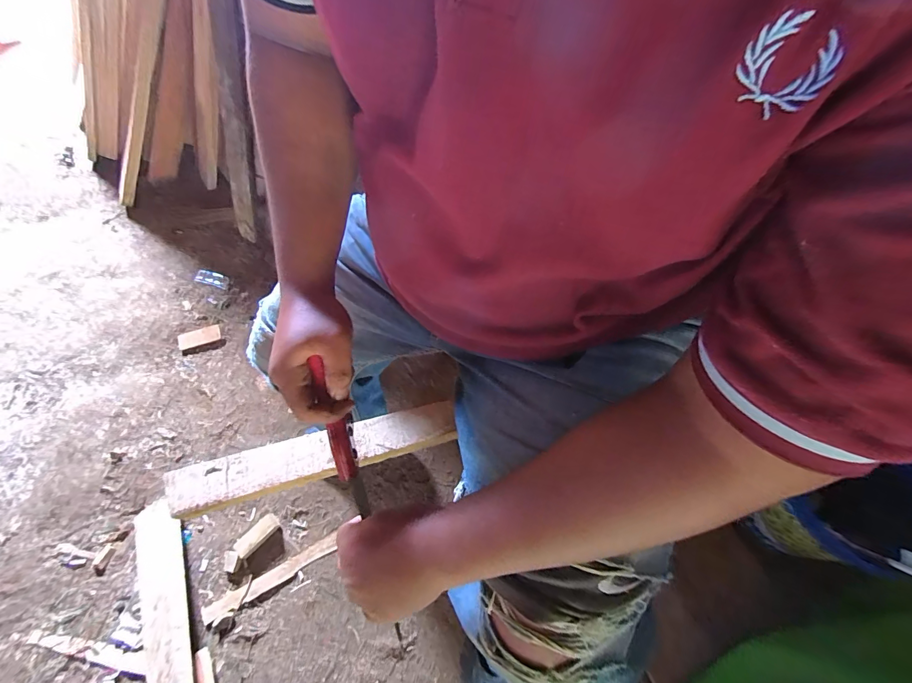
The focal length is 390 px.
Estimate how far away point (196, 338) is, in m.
1.22
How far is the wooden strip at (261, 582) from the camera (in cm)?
96.8
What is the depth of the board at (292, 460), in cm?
47.3
